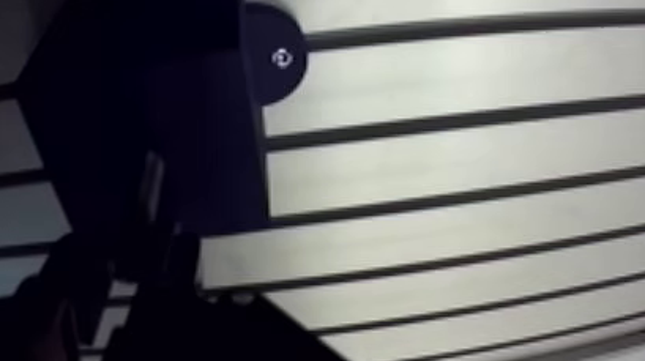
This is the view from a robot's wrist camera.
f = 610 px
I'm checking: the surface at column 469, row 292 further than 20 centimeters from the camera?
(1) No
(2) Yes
(2) Yes
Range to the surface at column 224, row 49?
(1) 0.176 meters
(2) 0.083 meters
(1) 0.176 meters
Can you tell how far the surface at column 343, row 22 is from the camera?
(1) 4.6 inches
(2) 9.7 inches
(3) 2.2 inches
(2) 9.7 inches
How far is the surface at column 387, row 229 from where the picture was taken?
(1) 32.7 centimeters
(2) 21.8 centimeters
(1) 32.7 centimeters
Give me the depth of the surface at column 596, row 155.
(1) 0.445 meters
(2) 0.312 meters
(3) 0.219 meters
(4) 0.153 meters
(2) 0.312 meters
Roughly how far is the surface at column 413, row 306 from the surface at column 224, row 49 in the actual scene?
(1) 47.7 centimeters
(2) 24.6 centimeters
(2) 24.6 centimeters
